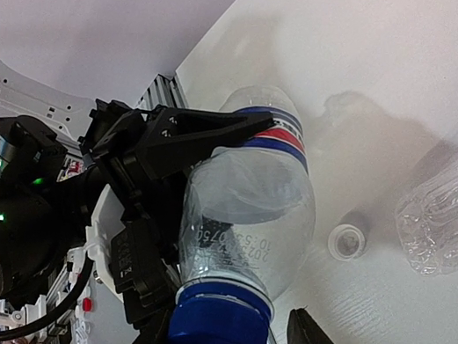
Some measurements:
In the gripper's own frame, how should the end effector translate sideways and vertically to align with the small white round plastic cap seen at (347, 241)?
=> Right: 107 mm; down: 75 mm
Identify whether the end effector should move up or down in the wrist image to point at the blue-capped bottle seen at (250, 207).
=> Up
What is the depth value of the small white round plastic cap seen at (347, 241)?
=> 249 mm
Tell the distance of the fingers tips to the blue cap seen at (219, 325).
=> 20 mm
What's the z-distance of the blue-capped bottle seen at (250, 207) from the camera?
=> 121 mm
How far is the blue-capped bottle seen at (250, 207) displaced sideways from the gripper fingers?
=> Right: 8 mm
